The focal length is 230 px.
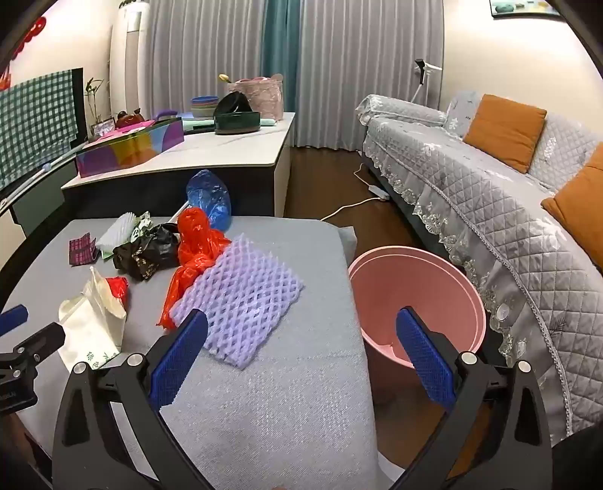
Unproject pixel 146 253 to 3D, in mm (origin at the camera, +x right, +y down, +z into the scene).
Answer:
(-211, 7, 265)

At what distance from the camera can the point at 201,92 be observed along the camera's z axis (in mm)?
1676

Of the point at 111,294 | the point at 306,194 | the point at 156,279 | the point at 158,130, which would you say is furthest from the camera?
the point at 306,194

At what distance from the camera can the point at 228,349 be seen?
0.188 meters

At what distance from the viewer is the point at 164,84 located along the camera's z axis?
5.113 feet

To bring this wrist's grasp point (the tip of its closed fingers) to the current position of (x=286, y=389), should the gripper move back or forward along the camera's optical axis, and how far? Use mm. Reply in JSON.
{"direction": "forward", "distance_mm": 50}

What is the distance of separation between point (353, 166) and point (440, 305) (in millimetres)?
1514

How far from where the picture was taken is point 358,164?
1737 millimetres

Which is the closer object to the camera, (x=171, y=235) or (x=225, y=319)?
(x=225, y=319)

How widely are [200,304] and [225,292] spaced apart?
30mm

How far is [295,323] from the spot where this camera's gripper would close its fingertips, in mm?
118

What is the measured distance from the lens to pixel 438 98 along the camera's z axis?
1.625 meters

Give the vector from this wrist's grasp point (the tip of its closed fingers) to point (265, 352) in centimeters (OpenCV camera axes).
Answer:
(-3.6, 6.6, 7.9)

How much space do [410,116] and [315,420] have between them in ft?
6.050

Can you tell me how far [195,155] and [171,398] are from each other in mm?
447

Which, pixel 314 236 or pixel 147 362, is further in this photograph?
pixel 314 236

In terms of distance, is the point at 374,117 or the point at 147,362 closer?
the point at 147,362

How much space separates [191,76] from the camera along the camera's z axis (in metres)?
1.562

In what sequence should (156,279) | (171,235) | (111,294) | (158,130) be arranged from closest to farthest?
1. (111,294)
2. (156,279)
3. (171,235)
4. (158,130)

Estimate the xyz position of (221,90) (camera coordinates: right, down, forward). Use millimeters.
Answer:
(-742, -1458, 1696)

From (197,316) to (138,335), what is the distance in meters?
0.183

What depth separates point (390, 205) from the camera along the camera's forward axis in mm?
1171

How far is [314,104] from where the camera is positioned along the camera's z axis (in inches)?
72.15

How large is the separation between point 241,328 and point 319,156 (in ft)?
6.190

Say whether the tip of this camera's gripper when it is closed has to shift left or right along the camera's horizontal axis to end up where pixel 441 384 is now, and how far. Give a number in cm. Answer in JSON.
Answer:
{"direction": "right", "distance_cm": 5.0}

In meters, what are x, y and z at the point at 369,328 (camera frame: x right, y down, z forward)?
(0.158, 0.185, 0.495)

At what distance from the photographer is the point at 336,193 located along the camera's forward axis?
4.099ft
